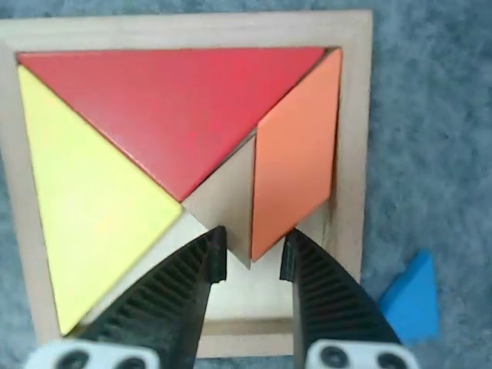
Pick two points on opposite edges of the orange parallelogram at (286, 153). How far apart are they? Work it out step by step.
Physical span ≈ 2.9 cm
Opposite edges: (255, 152), (333, 157)
Span in pixels = √((333 − 255)² + (157 − 152)²) = 78 px
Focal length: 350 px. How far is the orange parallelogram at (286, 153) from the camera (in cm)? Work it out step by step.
Distance = focal length × physical span / span in pixels = 350 × 2.9 / 78 = 13.0 cm
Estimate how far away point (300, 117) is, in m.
0.13
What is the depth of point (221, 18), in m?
0.12
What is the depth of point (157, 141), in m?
0.13
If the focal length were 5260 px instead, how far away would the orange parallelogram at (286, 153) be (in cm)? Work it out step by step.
Distance = focal length × physical span / span in pixels = 5260 × 2.9 / 78 = 195.6 cm
